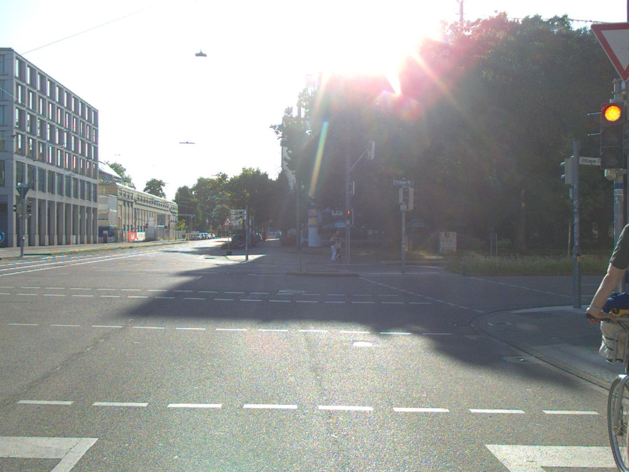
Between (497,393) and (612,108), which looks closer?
(497,393)

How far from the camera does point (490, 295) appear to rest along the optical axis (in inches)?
713

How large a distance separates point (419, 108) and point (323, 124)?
574 inches

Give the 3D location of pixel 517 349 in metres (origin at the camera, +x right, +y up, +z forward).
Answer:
(2.98, -1.59, 9.92)

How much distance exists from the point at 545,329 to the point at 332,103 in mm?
39755

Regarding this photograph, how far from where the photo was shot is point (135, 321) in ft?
39.2

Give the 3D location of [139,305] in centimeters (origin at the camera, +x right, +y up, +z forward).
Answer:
(-382, -144, 1448)

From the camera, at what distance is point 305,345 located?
9.74 meters

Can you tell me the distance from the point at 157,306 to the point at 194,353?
222 inches

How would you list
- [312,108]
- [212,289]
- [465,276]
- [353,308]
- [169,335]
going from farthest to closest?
[312,108] > [465,276] > [212,289] > [353,308] > [169,335]

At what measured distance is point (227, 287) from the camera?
1968 cm

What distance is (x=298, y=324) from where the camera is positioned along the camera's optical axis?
12085 millimetres

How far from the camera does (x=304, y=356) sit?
350 inches

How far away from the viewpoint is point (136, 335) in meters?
10.3

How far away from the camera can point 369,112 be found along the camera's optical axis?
167 feet

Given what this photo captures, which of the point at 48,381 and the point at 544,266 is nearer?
the point at 48,381

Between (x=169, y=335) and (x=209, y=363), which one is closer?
(x=209, y=363)

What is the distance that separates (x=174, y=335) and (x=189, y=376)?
10.1ft

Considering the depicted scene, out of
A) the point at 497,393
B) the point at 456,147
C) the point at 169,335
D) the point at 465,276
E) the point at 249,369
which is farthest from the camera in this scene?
the point at 456,147

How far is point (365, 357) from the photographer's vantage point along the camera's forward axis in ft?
29.5

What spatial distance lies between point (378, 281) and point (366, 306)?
22.8 ft

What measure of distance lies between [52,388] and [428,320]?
8.14 metres

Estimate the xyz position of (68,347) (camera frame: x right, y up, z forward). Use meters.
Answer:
(-3.33, -1.44, 8.98)
